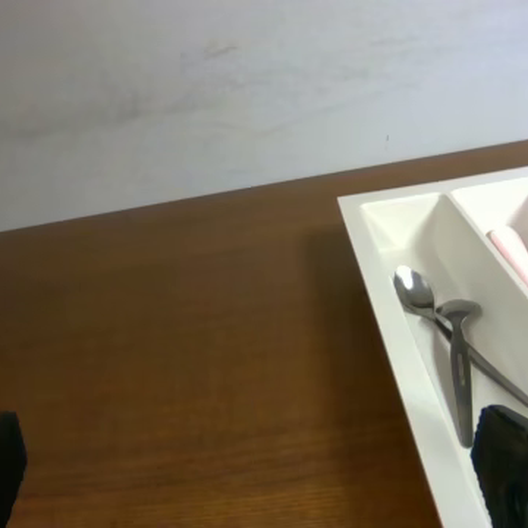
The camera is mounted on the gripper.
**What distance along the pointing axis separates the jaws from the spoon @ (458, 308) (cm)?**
23.0

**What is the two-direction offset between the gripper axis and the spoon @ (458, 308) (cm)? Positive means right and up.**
15.2, -11.1

